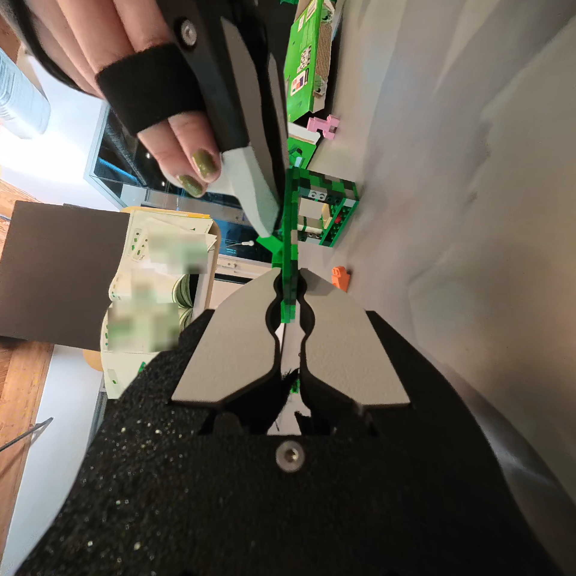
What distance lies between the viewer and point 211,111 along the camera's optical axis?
9.7cm

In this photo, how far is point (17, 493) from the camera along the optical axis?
3051 mm

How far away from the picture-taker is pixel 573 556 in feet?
0.215

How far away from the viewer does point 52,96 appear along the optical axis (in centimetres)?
234.5

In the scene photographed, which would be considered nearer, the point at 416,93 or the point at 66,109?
the point at 416,93

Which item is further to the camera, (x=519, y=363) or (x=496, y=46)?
(x=496, y=46)

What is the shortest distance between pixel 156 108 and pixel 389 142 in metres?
0.171

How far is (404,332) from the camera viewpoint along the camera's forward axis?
0.466ft

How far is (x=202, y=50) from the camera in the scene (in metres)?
0.081

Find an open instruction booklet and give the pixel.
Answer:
(162, 280)

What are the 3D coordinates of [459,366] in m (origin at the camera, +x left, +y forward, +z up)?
(-0.075, 0.106, -0.034)

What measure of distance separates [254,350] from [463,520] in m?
0.058

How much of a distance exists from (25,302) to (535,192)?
75.6cm

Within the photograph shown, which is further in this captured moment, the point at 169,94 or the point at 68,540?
the point at 169,94

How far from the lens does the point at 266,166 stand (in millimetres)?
122

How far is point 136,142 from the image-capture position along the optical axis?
407.1 centimetres

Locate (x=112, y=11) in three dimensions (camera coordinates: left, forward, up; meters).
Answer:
(0.063, 0.087, 0.100)

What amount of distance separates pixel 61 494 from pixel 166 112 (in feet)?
16.615

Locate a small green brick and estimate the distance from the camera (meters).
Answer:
(270, 243), 0.160 meters

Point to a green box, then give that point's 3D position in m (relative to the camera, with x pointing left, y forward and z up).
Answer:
(305,62), at (-0.027, 0.377, 0.352)

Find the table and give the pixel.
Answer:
(467, 218)
